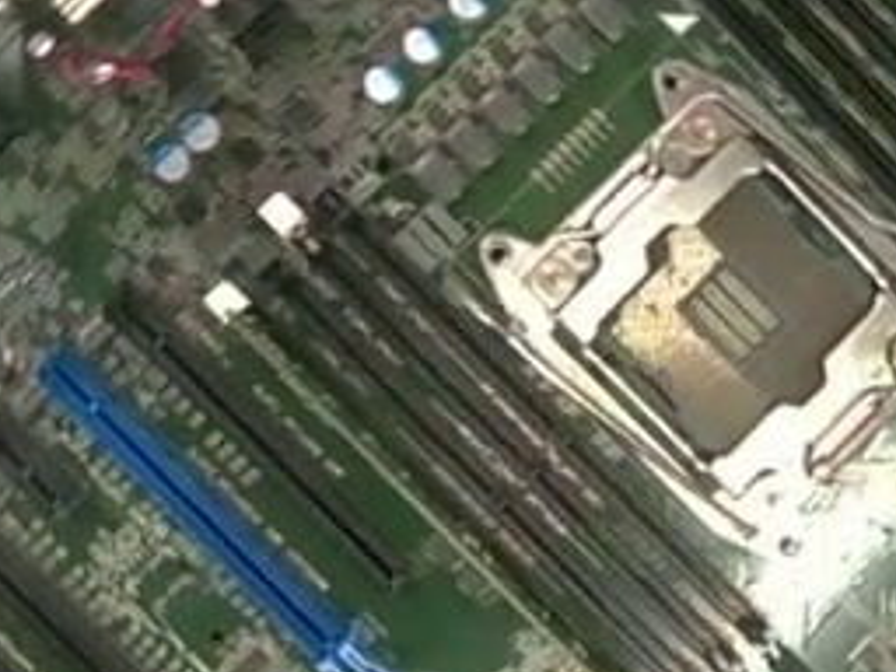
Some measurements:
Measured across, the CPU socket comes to 0.09m.
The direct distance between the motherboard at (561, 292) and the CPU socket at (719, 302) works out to 0.04m.
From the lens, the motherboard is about 0.31m away.
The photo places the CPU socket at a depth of 0.32m.
